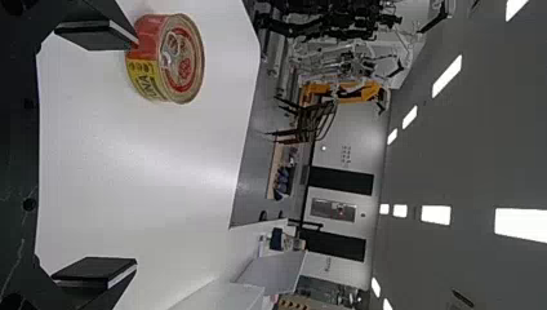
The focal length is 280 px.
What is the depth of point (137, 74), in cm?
23.3
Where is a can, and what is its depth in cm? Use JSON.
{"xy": [165, 61], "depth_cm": 22.9}
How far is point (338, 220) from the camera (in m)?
9.092
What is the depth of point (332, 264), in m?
9.224
